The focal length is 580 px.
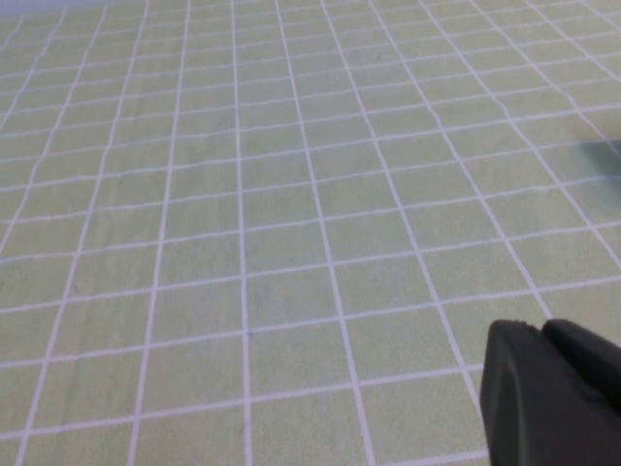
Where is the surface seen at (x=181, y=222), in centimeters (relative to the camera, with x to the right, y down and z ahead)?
(-8.4, -1.2, 39.5)

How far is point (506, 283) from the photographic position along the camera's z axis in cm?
32.1

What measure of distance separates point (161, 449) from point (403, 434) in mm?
109

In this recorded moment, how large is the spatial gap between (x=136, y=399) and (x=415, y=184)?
224 mm

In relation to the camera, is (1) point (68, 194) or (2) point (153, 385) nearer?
(2) point (153, 385)

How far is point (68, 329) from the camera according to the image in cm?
32.9

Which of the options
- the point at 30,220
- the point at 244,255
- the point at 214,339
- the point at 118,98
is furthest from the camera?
the point at 118,98

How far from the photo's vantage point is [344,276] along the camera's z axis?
1.115 feet

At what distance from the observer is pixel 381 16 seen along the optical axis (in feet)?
2.085

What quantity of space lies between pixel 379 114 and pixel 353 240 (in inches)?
6.18

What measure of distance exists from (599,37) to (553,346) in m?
0.526

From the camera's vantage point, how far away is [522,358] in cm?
9.9

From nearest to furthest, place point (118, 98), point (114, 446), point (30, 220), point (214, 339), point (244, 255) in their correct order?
point (114, 446), point (214, 339), point (244, 255), point (30, 220), point (118, 98)

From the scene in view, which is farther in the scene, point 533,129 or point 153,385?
point 533,129

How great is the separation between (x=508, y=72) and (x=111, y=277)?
36.7cm

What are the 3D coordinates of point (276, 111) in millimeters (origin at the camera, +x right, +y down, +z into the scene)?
(-26, -111, 501)

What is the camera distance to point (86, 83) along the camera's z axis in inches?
23.02

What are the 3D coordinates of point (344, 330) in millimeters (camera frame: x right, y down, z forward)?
(20, 47, 309)

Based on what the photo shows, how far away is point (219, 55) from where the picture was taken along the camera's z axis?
1.980 ft

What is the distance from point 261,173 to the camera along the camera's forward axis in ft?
1.414

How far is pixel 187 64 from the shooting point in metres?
0.595

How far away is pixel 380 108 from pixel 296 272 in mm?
200

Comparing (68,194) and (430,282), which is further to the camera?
(68,194)
